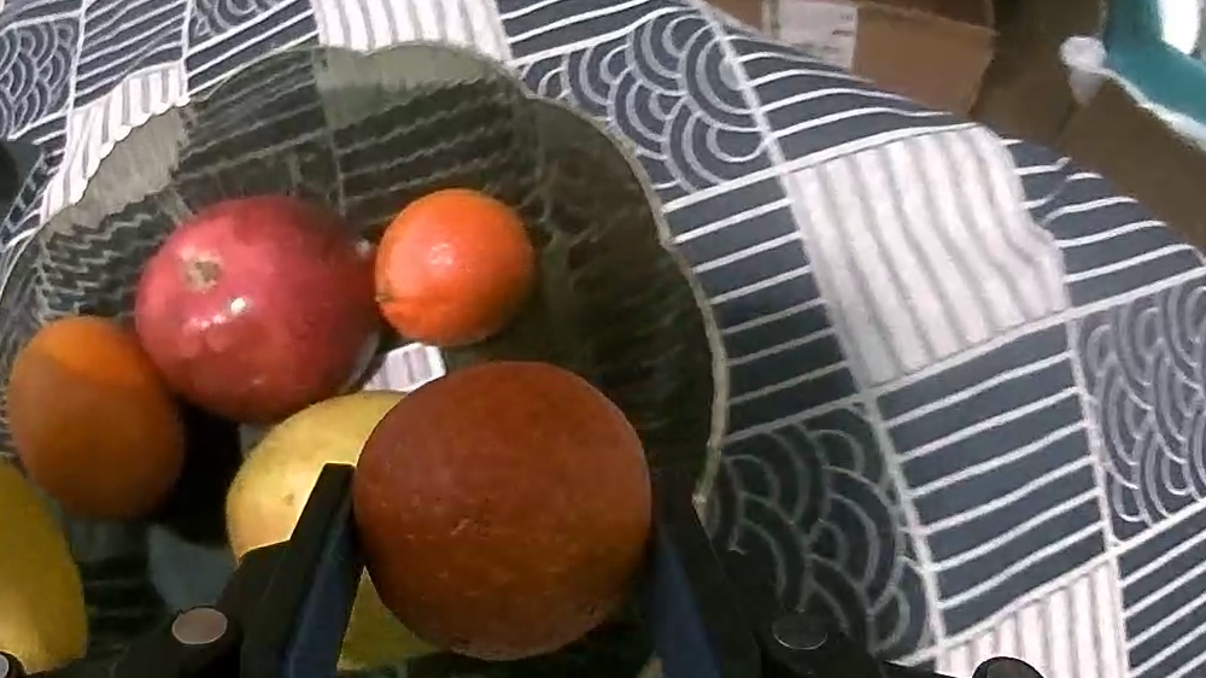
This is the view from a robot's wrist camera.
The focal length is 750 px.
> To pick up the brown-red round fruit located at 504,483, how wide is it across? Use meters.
Probably around 0.044 meters.
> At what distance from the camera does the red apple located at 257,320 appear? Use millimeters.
193 millimeters, roughly.
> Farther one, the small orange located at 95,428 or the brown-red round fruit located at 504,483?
the small orange
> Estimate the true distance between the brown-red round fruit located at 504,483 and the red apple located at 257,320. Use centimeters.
Around 11.6 centimeters.
